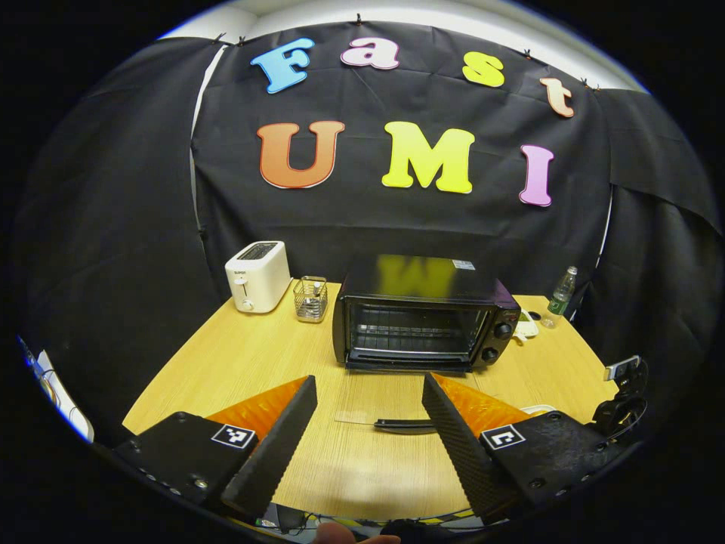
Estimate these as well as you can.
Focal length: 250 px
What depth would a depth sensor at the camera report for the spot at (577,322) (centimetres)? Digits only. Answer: 78.3
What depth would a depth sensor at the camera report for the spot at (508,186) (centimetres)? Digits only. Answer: 69.6
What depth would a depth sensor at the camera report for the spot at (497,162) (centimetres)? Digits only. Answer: 67.5
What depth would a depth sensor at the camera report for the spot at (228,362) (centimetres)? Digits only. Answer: 40.6
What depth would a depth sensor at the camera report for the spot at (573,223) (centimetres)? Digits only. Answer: 66.0
